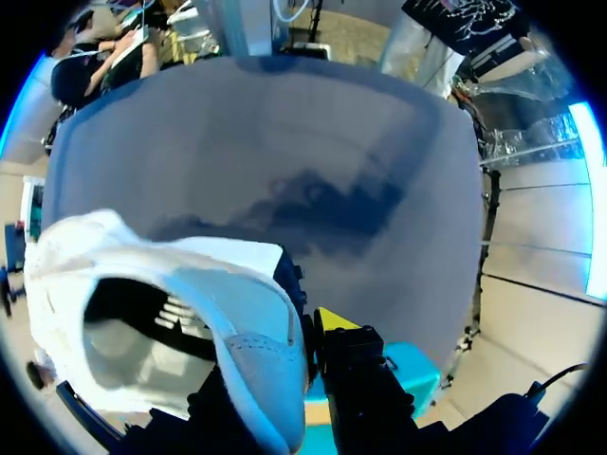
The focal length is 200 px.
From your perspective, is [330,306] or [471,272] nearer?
[330,306]

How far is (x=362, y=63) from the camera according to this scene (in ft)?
1.21

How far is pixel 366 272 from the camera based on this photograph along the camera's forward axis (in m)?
0.36

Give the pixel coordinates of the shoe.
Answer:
(162, 314)

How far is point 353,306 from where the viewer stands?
0.36 metres

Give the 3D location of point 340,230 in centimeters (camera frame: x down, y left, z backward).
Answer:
(-0.2, -6.8, -35.7)

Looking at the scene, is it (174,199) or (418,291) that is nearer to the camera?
(174,199)

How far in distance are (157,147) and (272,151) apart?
26.0cm

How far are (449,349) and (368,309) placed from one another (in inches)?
14.15

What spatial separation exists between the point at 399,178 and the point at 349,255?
0.19 meters

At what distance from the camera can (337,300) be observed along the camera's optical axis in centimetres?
35.9

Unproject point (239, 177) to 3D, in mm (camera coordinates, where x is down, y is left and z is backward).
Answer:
(-97, 112, -339)

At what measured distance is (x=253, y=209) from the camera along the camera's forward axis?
343 mm

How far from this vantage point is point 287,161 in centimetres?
34.5

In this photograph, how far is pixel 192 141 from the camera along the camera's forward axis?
0.33 m

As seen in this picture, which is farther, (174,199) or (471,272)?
(471,272)

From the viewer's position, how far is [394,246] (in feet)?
1.20

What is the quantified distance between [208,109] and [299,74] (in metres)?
0.21
